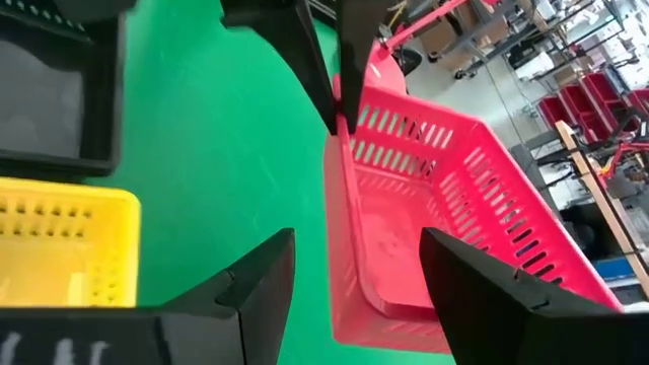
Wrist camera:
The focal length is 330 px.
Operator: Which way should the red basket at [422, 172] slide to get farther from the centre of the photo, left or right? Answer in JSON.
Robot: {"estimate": "right"}
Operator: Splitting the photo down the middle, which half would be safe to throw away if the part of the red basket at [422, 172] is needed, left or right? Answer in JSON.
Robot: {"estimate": "left"}
